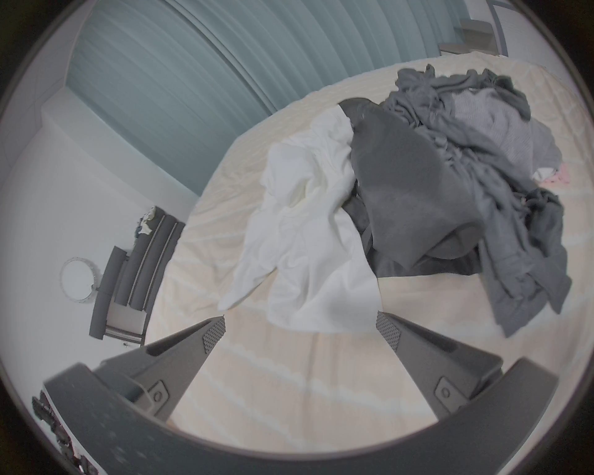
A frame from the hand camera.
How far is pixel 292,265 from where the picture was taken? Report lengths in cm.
It's 19.0 centimeters away.
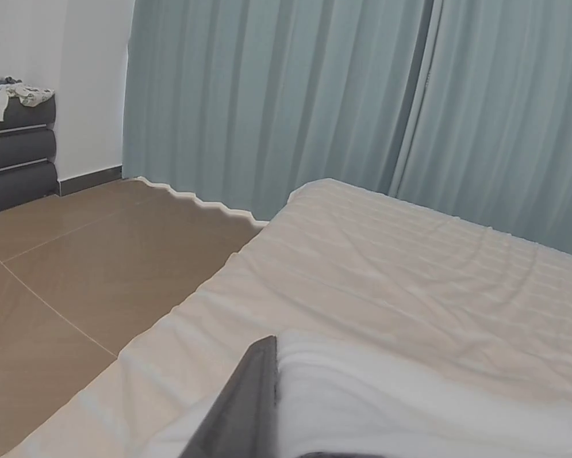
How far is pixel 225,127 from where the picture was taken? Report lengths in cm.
It's 148.0 centimeters away.
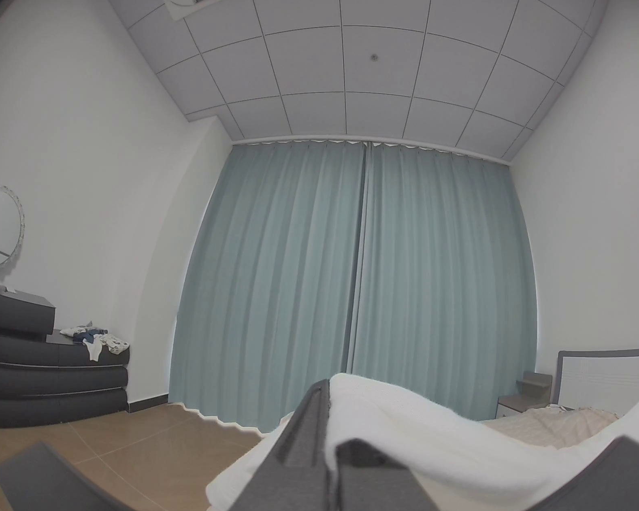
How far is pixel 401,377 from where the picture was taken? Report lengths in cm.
It's 131.7 centimeters away.
